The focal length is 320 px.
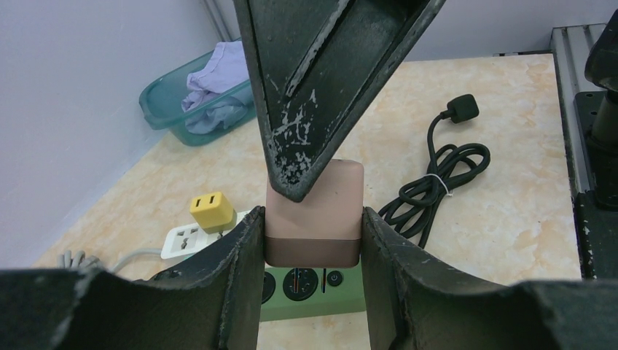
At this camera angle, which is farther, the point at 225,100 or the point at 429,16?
the point at 225,100

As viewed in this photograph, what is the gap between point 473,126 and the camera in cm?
44.9

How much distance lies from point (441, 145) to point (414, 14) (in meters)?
0.38

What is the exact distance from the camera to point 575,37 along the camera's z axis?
0.53m

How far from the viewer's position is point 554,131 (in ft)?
1.32

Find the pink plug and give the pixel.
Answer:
(313, 197)

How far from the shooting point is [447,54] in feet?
2.15

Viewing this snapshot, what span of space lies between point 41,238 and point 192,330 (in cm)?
64.7

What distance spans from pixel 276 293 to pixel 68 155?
1.600 feet

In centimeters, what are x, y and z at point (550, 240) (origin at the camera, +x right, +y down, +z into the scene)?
(23.4, 6.5, 30.7)

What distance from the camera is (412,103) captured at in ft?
1.73

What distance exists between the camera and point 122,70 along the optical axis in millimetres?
621

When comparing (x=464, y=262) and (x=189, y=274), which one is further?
(x=464, y=262)

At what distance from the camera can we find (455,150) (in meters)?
0.39

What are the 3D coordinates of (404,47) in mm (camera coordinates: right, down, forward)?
(27, -37, 92)

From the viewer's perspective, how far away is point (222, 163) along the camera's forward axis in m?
0.55
